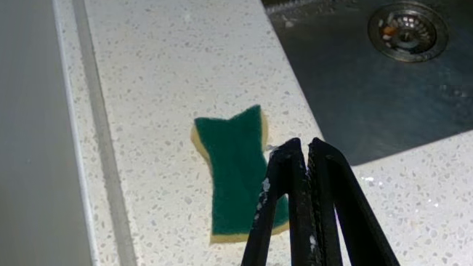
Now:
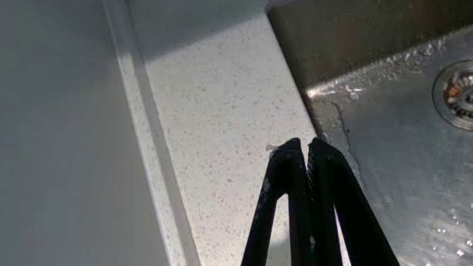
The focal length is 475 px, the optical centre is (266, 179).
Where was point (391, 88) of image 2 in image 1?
[328, 21]
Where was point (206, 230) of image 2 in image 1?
[115, 51]
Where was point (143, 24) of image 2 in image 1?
out of view
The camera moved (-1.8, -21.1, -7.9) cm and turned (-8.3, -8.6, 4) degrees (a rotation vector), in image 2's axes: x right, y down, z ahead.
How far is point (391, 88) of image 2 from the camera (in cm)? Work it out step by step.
Same point in image 1: (328, 21)
Lens distortion: small
Corrected for the turn = (328, 21) rotated by (8.3, 8.6, -4) degrees = (394, -73)
Shift in y = -73 − 88 = -161 px
Pixels from centre = -73 − 179 = -252 px
Depth = (focal length × move down − pixels from centre × move ahead) ÷ shift = (475 × (-21.1) − (-252) × (-7.9)) ÷ (-161) = (-10022.5 − 1990.8) ÷ (-161) = -12013.3 ÷ (-161) = 74.6 cm
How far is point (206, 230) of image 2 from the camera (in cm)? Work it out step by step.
Same point in image 1: (115, 51)
Lens distortion: small
Corrected for the turn = (115, 51) rotated by (8.3, 8.6, -4) degrees = (174, -11)
Shift in y = -11 − 230 = -241 px
Pixels from centre = -11 − 179 = -190 px
Depth = (focal length × move down − pixels from centre × move ahead) ÷ shift = (475 × (-21.1) − (-190) × (-7.9)) ÷ (-241) = (-10022.5 − 1501) ÷ (-241) = -11523.5 ÷ (-241) = 47.8 cm
